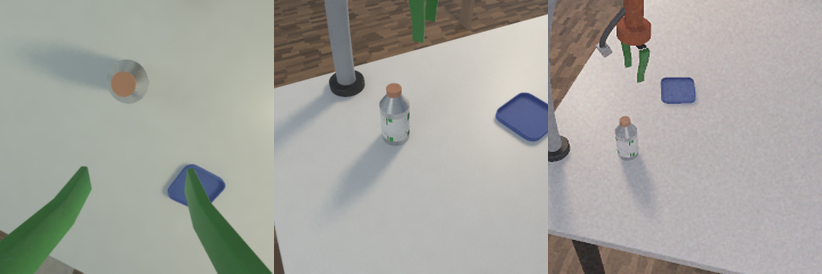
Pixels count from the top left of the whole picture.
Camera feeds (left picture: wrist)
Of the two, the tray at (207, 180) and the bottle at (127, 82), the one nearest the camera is the bottle.
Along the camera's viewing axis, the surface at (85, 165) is 41 cm out.
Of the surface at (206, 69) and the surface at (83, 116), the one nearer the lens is the surface at (206, 69).
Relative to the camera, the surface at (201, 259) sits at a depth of 53 cm.
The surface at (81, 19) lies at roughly 29 cm from the camera.
